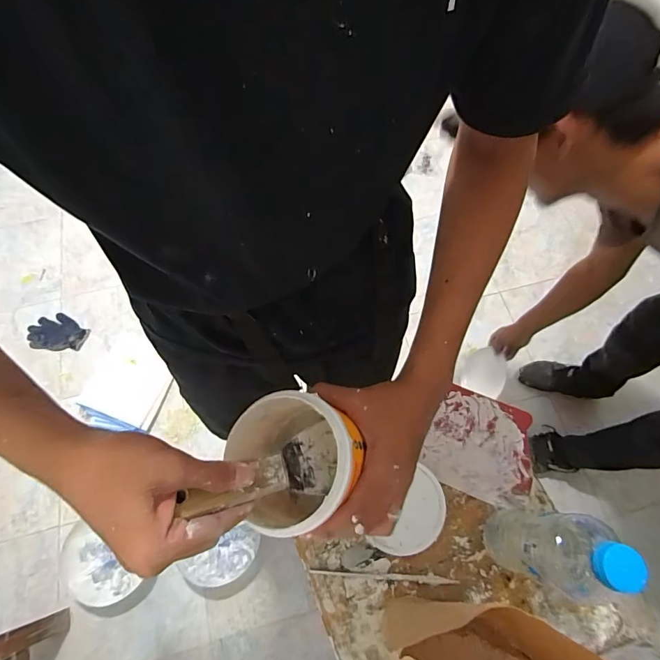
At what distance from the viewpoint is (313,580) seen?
48.6cm

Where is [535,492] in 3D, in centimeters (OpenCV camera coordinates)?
(27.2, 21.6, 52.4)

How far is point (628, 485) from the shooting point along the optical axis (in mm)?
1359

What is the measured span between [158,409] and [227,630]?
684 mm

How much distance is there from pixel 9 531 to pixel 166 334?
1.27m

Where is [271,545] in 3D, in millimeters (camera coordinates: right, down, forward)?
(-175, 644, 1197)

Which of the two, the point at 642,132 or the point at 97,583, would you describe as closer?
the point at 642,132

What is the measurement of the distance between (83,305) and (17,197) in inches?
29.39

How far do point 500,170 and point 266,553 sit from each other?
121.0 centimetres

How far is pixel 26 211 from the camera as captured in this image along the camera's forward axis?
1786mm

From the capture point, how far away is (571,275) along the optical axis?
0.97 m

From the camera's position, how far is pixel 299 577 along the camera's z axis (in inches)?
46.81

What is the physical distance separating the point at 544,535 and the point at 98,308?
1610mm

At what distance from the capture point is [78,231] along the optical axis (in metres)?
1.68

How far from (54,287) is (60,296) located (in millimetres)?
60

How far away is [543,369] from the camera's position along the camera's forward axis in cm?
138.9

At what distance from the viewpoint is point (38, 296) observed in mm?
1552

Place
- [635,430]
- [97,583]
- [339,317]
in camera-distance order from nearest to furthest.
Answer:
[339,317], [635,430], [97,583]

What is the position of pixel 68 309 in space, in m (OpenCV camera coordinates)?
(-0.984, -0.076, 1.529)

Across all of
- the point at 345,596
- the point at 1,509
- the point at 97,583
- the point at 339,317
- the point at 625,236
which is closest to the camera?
the point at 339,317

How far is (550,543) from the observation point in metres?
0.34

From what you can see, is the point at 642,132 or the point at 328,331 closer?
the point at 328,331

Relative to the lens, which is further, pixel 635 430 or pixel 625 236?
pixel 635 430
